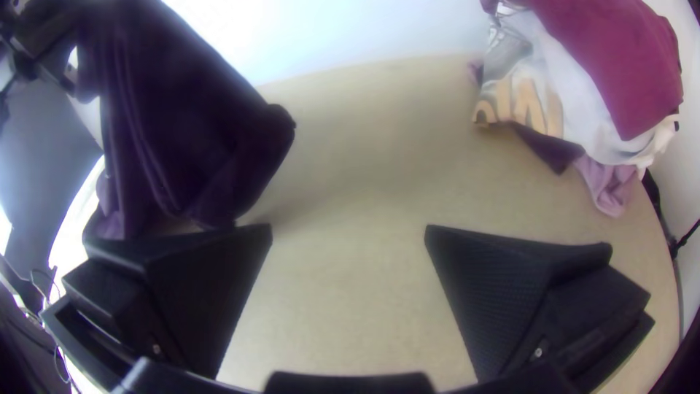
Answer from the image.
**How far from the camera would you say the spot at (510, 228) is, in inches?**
7.0

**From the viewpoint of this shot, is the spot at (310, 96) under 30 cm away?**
no

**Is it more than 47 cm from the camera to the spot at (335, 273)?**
no

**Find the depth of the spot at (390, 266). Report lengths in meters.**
0.186

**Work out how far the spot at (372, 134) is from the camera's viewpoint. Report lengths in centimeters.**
30.4

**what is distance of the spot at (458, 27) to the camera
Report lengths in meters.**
0.472

